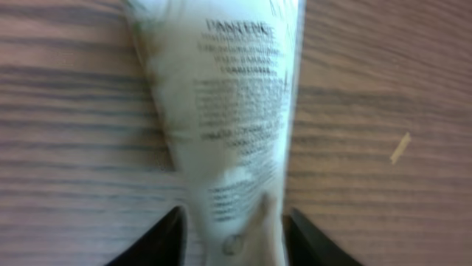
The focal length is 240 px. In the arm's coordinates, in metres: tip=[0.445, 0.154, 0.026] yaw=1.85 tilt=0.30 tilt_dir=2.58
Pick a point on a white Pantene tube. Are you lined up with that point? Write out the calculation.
White Pantene tube: pixel (218, 45)
Where the gripper would land: (230, 212)
Offset right in the image ≈ -0.005 m
Offset up in the image ≈ 0.066 m
Image right, in the arm's axes = (cos(yaw), sin(yaw)) = (cos(1.85), sin(1.85)) = (-0.276, 0.961)
Image up, in the arm's axes = (-sin(yaw), cos(yaw)) = (-0.961, -0.276)
Move = offset right * image right + offset up * image up = -0.005 * (-0.276, 0.961) + 0.066 * (-0.961, -0.276) = (-0.062, -0.023) m
Target = tip + move = (0.445, 0.154) + (-0.062, -0.023) = (0.383, 0.131) m
Length of the move = sqrt((-0.062)^2 + (-0.023)^2) = 0.066 m
Lined up (within 0.02 m)? 0.066 >= 0.02, so no
